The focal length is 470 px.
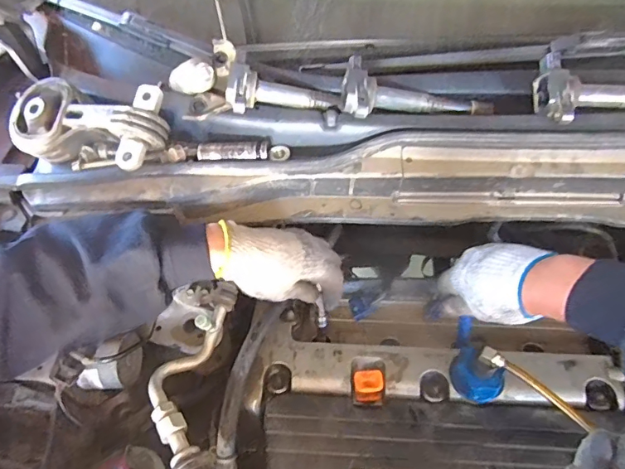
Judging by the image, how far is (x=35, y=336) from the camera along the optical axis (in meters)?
0.45

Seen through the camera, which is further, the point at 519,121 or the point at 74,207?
the point at 74,207

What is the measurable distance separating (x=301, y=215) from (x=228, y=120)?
14.0 centimetres

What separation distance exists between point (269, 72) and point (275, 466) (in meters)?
0.45

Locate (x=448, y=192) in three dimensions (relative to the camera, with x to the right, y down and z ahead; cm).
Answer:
(15.9, -4.9, 54.5)

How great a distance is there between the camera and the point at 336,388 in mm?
569

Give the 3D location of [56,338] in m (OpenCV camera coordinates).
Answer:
(-0.252, 0.103, 0.461)

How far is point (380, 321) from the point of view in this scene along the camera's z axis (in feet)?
2.14

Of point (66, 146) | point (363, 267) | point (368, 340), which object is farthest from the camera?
point (363, 267)

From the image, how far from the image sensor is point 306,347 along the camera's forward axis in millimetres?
598

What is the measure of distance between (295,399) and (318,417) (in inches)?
1.41

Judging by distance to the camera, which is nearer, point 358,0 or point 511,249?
point 511,249

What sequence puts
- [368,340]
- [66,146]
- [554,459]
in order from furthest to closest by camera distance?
[368,340]
[66,146]
[554,459]

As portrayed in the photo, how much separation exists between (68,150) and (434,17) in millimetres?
474

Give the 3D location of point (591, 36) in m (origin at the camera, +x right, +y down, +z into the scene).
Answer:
(0.309, -0.220, 0.517)

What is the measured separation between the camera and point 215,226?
1.691 feet

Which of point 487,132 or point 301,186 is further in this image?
point 301,186

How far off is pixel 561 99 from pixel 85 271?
0.51 m

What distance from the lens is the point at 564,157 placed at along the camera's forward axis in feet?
1.67

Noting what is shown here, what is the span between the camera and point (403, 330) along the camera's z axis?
65.0cm

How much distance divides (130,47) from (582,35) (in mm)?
567

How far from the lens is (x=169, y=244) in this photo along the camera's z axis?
488 millimetres

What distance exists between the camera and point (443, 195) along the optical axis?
0.55m
